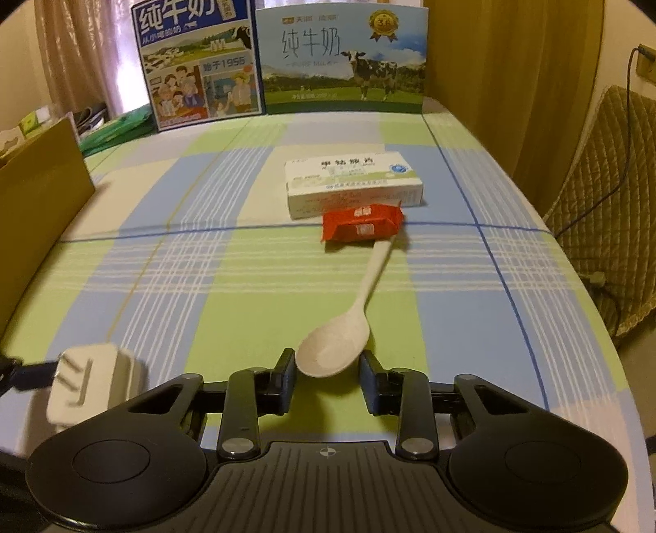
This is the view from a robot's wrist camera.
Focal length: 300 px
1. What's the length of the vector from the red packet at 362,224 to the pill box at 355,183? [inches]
2.0 inches
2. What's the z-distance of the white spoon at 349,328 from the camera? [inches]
6.9 inches
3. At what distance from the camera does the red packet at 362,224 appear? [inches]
9.2 inches
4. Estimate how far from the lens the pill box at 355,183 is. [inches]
10.3 inches
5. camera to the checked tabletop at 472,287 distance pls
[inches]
8.3 inches
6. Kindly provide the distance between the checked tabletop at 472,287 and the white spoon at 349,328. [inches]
4.1 inches
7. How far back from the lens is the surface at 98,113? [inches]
40.9 inches
